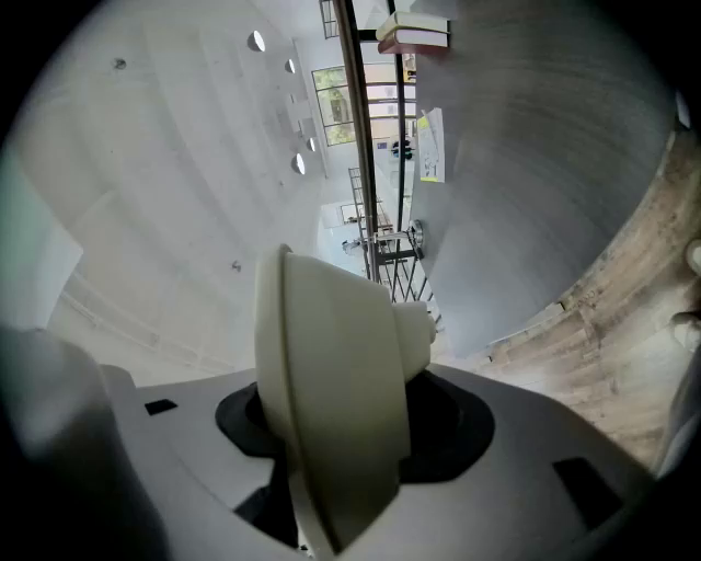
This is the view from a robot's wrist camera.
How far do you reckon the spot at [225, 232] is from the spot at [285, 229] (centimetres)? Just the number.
190.0

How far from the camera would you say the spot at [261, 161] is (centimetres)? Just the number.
369.3

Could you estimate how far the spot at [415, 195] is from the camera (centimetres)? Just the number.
80.5

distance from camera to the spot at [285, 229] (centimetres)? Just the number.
451.3

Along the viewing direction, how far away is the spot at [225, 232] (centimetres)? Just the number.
279.8

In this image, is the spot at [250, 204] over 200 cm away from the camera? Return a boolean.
true

